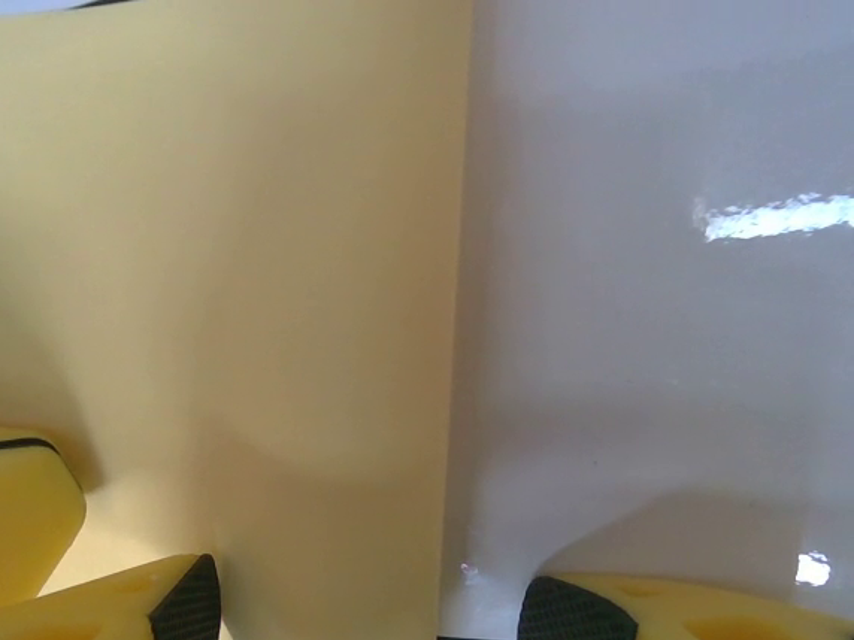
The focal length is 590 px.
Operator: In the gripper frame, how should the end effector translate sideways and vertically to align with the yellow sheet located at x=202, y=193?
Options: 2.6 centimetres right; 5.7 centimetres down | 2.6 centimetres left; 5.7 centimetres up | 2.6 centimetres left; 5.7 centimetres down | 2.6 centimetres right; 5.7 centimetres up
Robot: 2.6 centimetres left; 5.7 centimetres up
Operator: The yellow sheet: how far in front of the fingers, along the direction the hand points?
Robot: 1.4 centimetres
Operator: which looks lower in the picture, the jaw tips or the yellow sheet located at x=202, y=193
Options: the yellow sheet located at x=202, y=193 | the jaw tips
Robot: the jaw tips
